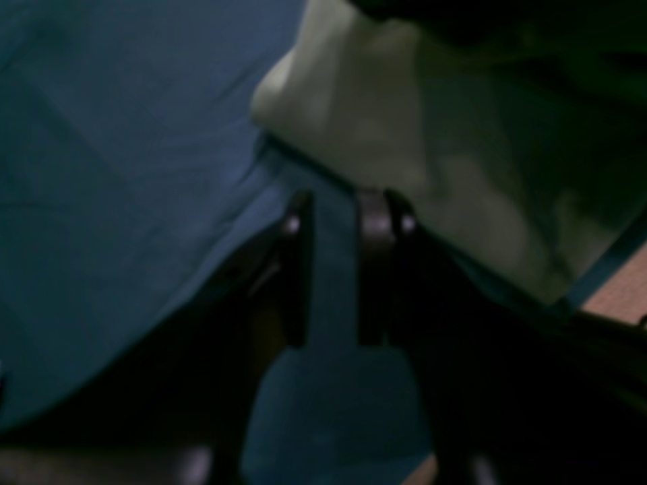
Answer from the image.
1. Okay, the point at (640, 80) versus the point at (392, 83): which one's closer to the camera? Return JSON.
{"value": "point at (640, 80)"}
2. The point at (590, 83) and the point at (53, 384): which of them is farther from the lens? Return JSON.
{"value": "point at (53, 384)"}
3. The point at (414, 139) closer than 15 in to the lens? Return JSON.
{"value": true}
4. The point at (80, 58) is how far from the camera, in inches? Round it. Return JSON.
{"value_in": 10}
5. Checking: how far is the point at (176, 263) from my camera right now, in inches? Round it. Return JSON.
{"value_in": 9}
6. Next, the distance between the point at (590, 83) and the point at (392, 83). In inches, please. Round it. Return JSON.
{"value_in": 4}
